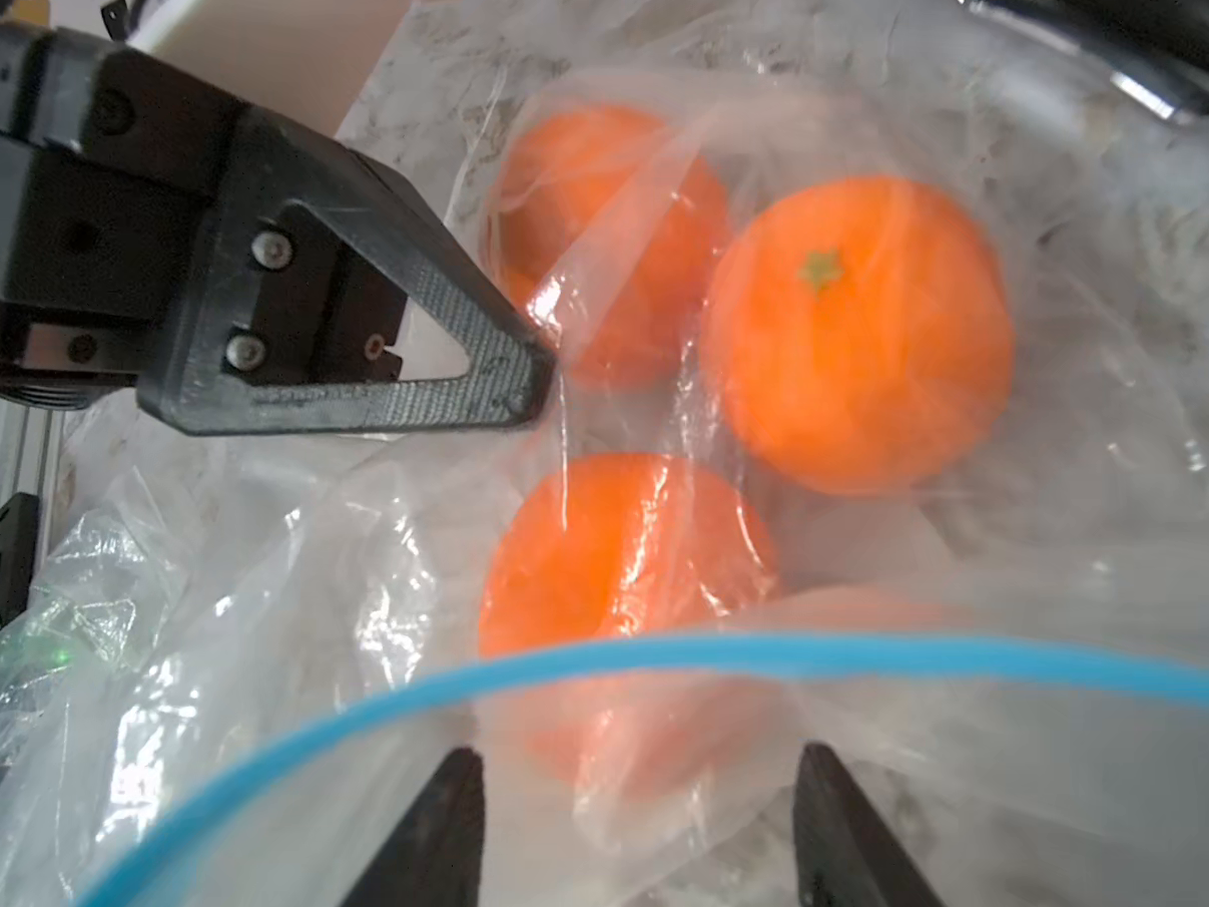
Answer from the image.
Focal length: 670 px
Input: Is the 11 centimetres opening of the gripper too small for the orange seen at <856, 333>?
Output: No.
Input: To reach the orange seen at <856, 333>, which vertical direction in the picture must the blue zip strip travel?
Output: Up.
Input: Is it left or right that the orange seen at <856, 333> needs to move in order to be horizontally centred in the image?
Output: Left.
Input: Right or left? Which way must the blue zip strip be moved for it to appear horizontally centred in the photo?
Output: Left.
